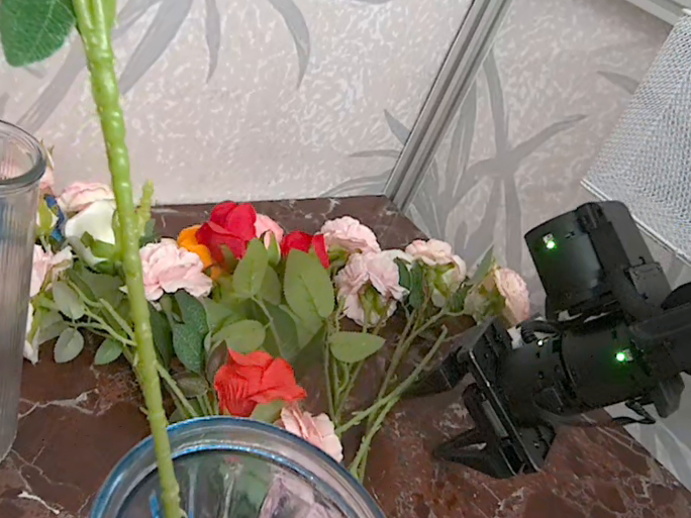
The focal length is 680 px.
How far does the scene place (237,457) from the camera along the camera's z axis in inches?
9.15

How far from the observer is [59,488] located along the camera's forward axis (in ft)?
1.413

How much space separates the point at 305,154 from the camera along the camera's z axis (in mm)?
875

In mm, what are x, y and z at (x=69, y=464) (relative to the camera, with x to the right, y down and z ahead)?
(-187, 129, 445)

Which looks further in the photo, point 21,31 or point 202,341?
point 202,341

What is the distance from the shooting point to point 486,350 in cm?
52.7

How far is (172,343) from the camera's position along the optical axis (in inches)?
20.30

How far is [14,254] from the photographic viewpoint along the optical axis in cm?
34.5

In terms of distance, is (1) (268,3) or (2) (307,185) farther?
(2) (307,185)

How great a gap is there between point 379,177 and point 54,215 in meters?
0.529

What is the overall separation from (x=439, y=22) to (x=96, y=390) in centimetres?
62.1

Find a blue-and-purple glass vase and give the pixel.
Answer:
(257, 433)

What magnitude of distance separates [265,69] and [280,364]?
0.372 meters

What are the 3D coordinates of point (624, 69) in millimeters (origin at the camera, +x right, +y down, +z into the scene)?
(316, -203, 801)

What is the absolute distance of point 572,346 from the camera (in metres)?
0.486

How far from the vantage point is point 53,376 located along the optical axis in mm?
495

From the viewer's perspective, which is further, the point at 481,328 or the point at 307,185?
the point at 307,185

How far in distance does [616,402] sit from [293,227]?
1.457ft
